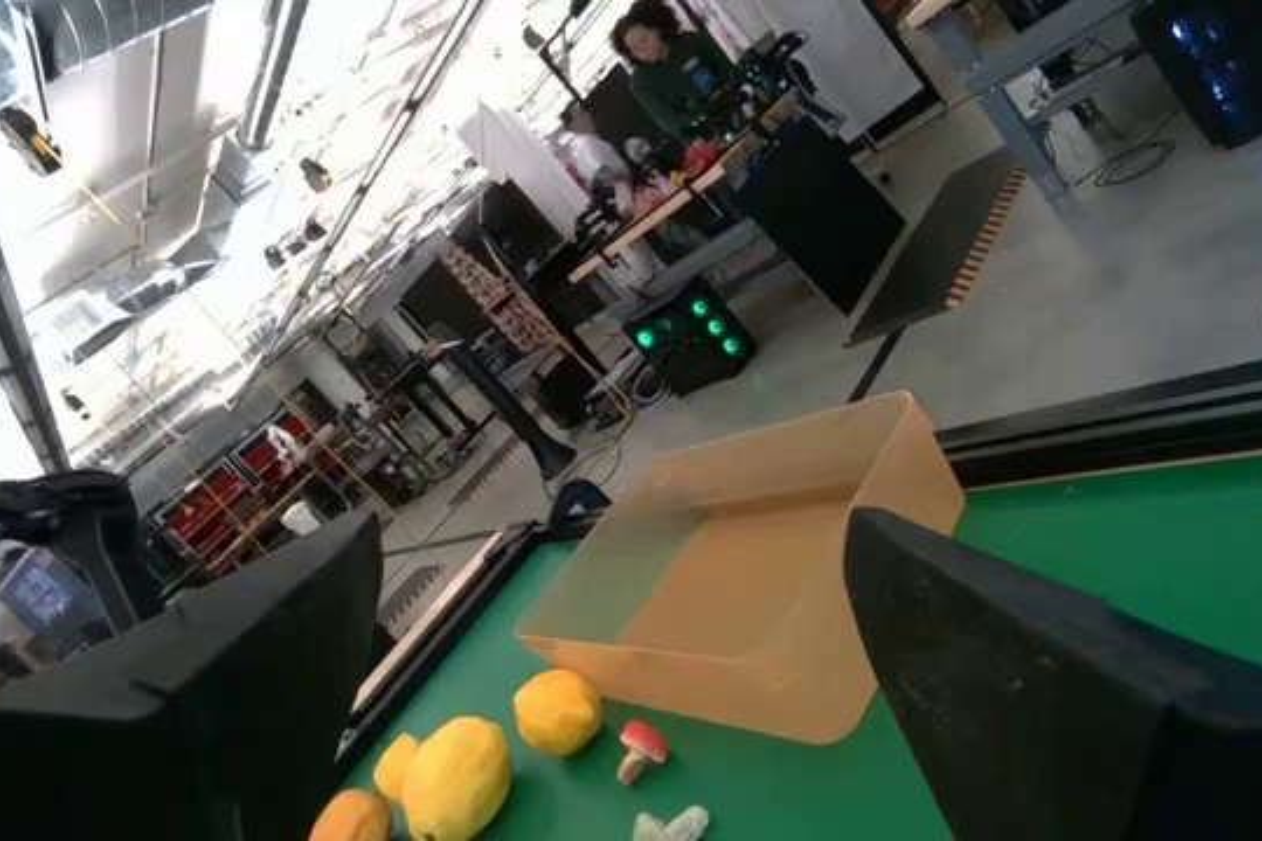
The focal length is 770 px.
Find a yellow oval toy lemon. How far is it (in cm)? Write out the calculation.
Pixel: (557, 704)
Endpoints: (527, 682), (587, 742)
Size in pixels = √((587 − 527)² + (742 − 682)²) = 85 px
Actual size ≈ 5.2 cm
Distance from the camera = focal length × actual size / size in pixels = 770 × 5.2 / 85 = 47.1 cm
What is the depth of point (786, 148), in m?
3.295
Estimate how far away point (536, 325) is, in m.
4.486
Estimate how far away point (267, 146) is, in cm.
489.2
